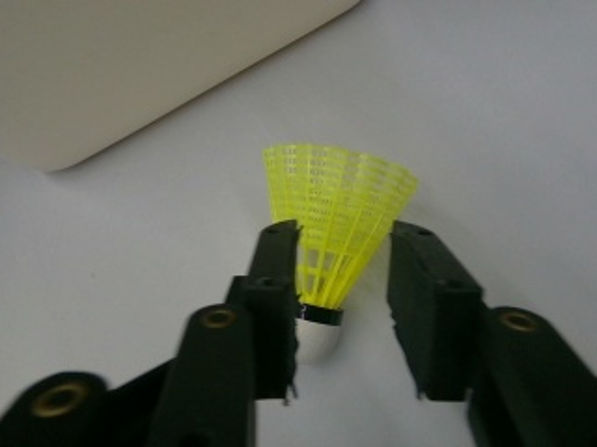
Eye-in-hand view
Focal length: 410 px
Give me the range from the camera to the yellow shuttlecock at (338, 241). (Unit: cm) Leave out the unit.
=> 14.7
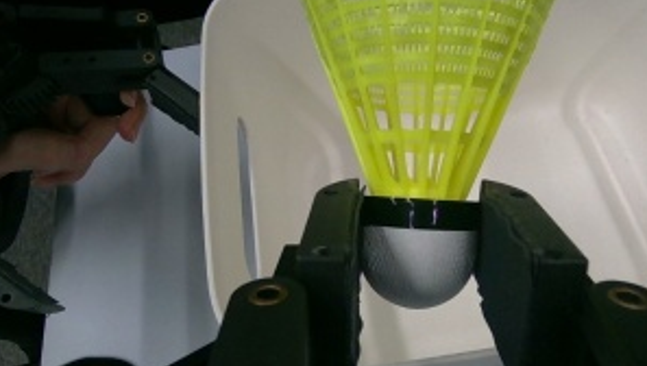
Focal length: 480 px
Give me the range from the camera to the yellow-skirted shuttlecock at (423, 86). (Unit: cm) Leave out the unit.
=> 8.5
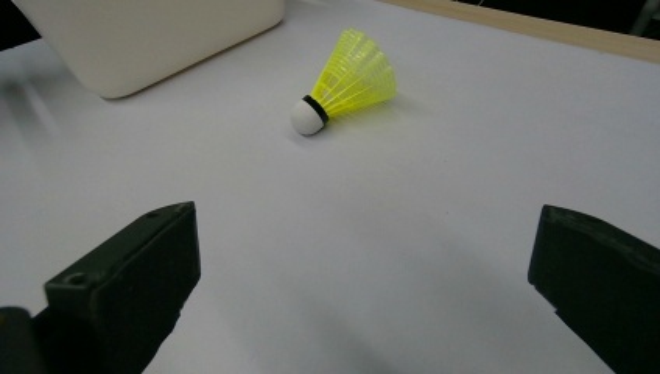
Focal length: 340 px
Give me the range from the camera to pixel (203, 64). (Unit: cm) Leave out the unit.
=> 37.6
